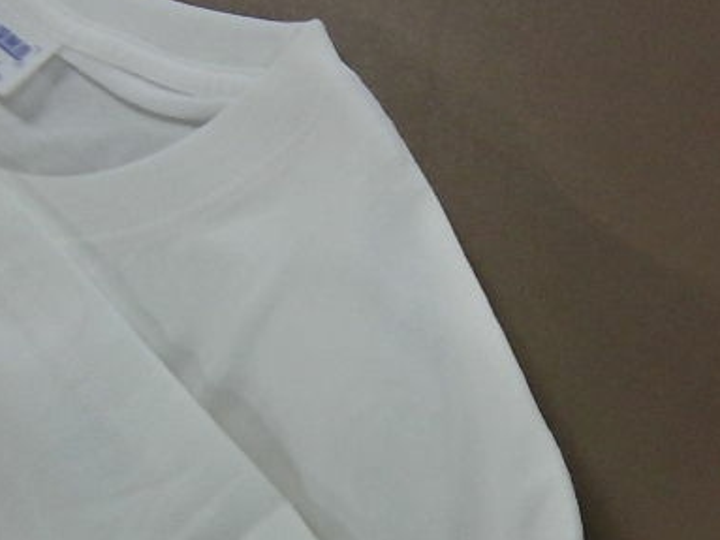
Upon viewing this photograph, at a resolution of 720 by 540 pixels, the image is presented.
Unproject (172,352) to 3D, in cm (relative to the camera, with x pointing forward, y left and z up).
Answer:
(28.0, 6.0, -2.6)

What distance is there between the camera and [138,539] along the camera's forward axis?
266 millimetres

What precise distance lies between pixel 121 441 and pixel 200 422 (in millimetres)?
26

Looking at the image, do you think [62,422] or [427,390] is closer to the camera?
[427,390]

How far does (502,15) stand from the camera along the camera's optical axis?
11.18 inches

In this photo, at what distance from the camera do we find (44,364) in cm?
28.8

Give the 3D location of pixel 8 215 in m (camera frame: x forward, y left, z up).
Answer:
(0.303, 0.118, 0.018)

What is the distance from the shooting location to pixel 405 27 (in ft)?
0.952

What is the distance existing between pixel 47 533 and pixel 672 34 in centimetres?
25.1

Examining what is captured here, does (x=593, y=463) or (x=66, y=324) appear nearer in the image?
(x=593, y=463)

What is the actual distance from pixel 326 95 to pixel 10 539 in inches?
6.87

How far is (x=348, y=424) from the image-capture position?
0.261 m

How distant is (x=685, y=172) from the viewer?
26.2 cm

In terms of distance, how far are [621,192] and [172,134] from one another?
148mm

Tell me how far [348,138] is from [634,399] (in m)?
0.121

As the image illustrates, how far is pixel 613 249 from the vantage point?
26.2 cm

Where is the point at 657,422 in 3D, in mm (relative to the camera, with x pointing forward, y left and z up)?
(249, -87, -45)

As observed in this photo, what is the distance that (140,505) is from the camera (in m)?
0.269

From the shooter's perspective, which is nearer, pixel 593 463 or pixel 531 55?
pixel 593 463

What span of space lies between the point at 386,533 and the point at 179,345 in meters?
0.089

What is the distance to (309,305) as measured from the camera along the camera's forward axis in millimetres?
273
